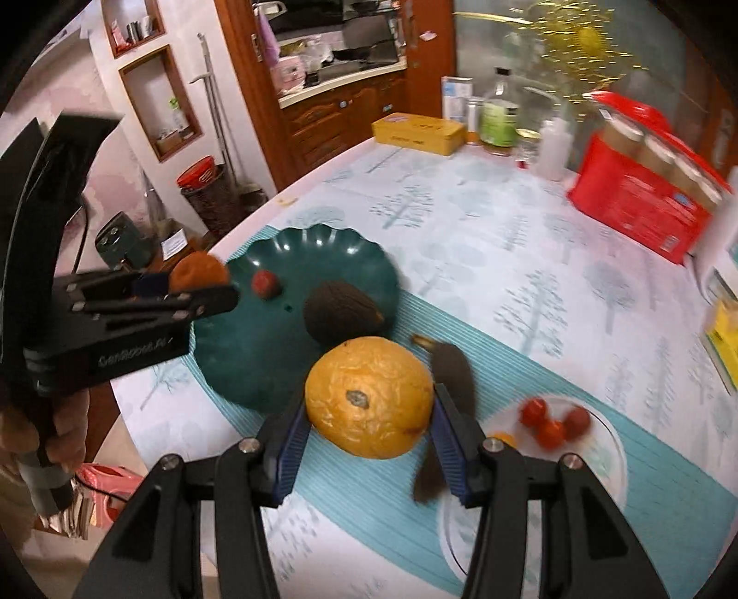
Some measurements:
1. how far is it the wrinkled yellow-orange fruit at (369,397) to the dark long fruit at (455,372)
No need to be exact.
roughly 6 inches
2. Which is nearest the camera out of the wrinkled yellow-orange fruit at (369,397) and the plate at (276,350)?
the wrinkled yellow-orange fruit
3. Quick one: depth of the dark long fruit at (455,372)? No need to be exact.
roughly 9 inches
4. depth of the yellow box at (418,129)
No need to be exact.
roughly 18 inches
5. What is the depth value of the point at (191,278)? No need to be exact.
roughly 6 inches
